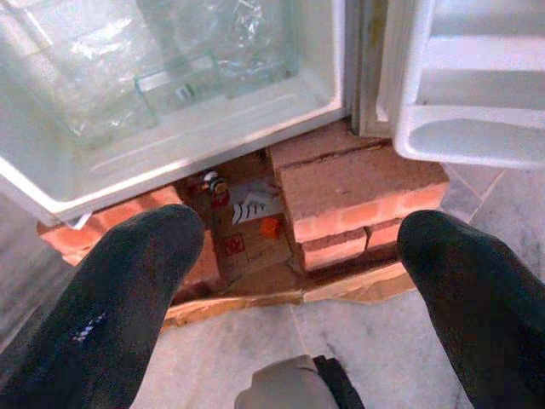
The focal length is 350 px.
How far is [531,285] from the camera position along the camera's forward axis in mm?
63

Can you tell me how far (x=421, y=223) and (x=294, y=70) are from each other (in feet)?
1.442

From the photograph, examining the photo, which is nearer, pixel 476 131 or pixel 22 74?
pixel 476 131

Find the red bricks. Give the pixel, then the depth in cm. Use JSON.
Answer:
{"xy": [319, 196], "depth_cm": 43.5}

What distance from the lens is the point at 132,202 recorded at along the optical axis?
0.487 metres

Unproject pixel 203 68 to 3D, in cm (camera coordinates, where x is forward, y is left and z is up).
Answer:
(45.6, 9.3, 17.6)

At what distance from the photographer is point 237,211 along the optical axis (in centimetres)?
66.9

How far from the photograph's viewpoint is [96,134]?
0.473 metres

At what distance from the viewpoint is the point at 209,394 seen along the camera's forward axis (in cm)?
49.8

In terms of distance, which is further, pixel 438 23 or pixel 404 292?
pixel 404 292

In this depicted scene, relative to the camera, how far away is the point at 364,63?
0.359 metres

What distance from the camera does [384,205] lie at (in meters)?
0.432

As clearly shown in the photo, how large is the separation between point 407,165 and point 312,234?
146 mm

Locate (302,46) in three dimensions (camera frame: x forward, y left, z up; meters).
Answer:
(0.459, -0.037, 0.206)

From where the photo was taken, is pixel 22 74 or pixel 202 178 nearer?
pixel 22 74

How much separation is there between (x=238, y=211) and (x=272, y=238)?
0.092 meters

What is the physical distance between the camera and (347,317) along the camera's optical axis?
53.4 cm

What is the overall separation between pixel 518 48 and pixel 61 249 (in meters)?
0.576
